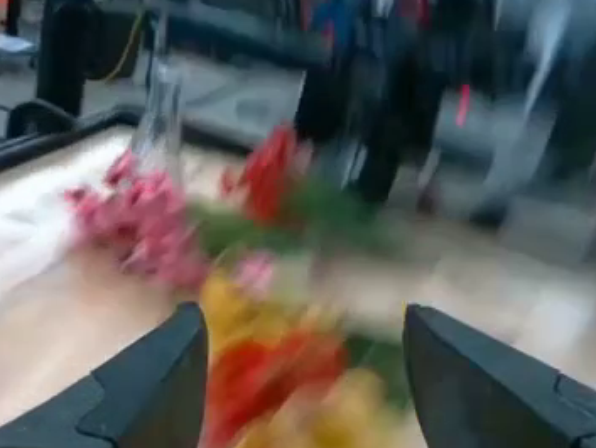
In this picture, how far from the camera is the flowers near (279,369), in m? About 0.300 m
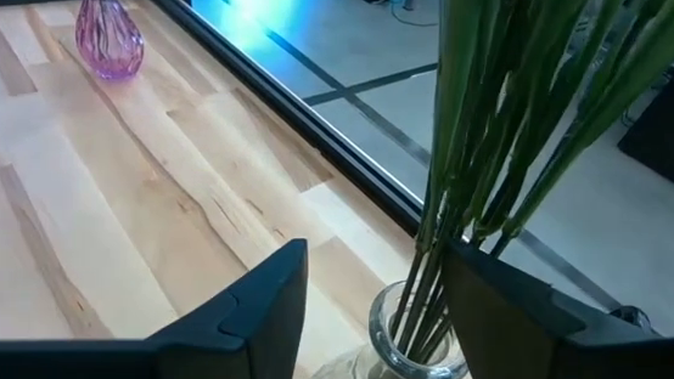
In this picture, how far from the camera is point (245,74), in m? About 0.460 m
